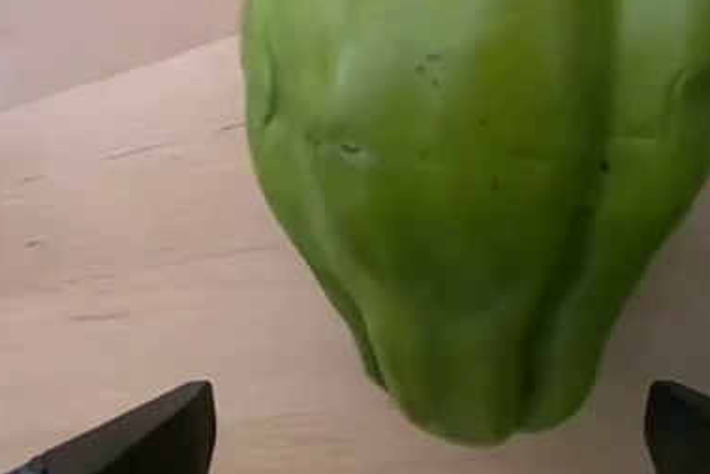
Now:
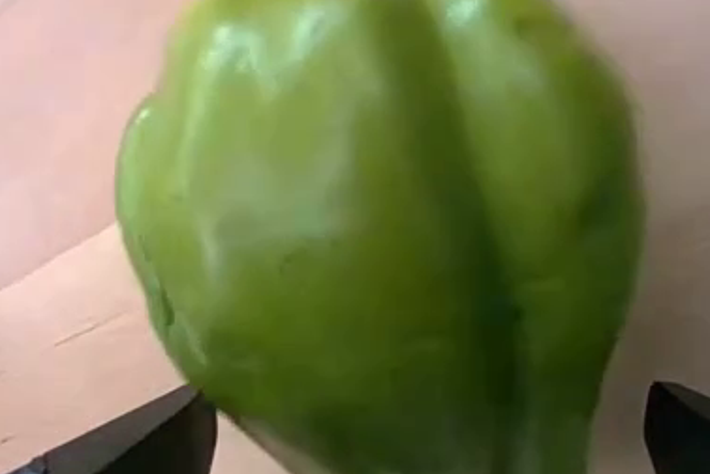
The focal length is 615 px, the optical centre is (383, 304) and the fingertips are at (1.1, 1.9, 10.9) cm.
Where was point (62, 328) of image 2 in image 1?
[114, 144]
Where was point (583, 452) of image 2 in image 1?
[604, 340]
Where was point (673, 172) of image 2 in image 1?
out of view
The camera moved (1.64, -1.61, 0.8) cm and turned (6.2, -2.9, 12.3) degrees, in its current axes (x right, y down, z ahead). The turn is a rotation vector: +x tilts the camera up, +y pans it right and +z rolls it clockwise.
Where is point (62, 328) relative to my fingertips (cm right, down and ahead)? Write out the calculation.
Match in image 1: (114, 144)
Lens distortion: small
Without the rotation = (114, 144) rotated by (-6.2, 2.9, -12.3) degrees = (135, 270)
Shift in x = 135 - 62 = 73 px
Pixels from centre = 135 - 383 = -248 px
Depth = (focal length · move right - pixels from centre · move ahead) / shift = (615 · 1.64 - (-248) · 0.8) / 73 = (1008.6 - (-198.4)) / 73 = 1207 / 73 = 16.5 cm
Right of the camera = (x - centre x) · depth / focal length = (62 - 383) · 16.5 / 615 = -8.6 cm
Down from the camera = (y - centre y) · depth / focal length = (328 - 304) · 16.5 / 615 = 0.6 cm
Offset = (right, down, depth) - fingertips = (-8.6, 0.6, 16.5) - (1.1, 1.9, 10.9) = (-9.7, -1.3, 5.6) cm
Between the fingers? no
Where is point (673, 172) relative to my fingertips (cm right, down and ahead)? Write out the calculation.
Match in image 1: out of view, so can't triangulate
Estimated depth ≈ 11.3 cm
Right of the camera = (x - centre x) · depth / focal length = (673 - 383) · 11.3 / 615 = 5.3 cm
Down from the camera = (y - centre y) · depth / focal length = (172 - 304) · 11.3 / 615 = -2.4 cm
Offset = (right, down, depth) - fingertips = (5.3, -2.4, 11.3) - (1.1, 1.9, 10.9) = (4.2, -4.3, 0.4) cm
Between the fingers? no
